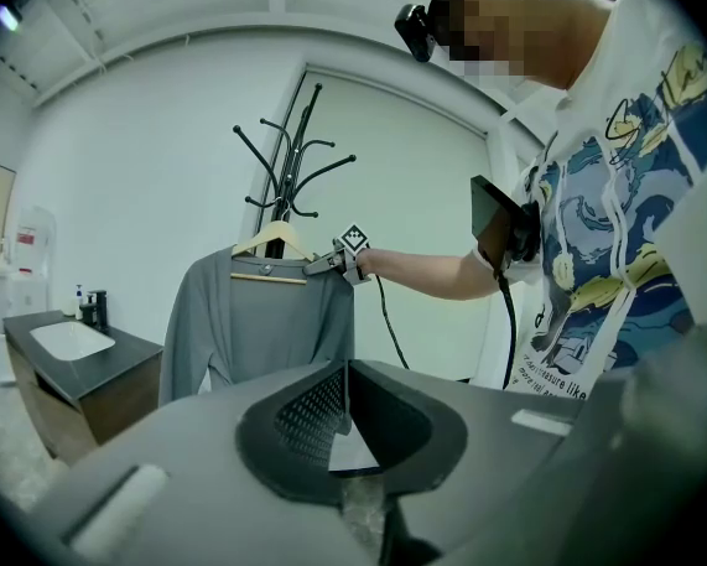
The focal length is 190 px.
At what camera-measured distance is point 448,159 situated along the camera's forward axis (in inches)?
40.90

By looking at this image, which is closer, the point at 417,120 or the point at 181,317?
the point at 181,317

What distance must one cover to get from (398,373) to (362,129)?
4.087ft

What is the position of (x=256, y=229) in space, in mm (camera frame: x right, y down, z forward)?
(-467, -255, 819)

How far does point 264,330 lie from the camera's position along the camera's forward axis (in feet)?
1.44

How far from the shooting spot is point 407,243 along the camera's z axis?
98.7 cm

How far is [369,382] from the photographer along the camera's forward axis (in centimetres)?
8.8

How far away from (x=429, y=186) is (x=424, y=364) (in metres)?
1.06

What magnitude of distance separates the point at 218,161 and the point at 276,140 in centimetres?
35.5

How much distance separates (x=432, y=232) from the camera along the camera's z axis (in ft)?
3.35

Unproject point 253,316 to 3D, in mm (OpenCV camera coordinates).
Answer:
(-249, 86, 431)

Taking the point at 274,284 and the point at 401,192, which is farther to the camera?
the point at 401,192

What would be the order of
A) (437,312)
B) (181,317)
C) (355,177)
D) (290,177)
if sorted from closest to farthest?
(181,317) < (290,177) < (355,177) < (437,312)

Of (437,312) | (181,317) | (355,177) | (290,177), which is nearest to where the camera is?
(181,317)

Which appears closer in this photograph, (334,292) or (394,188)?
(334,292)

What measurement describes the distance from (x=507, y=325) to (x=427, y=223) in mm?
831

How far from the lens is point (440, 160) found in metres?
1.02

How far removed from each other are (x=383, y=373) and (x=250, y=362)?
462 millimetres

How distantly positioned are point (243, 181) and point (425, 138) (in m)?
1.14

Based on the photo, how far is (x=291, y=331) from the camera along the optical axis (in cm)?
45.3

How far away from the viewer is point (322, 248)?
2.924ft

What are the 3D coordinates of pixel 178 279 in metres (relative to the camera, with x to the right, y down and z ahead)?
(-0.733, -0.005, 0.612)

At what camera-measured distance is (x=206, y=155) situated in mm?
597
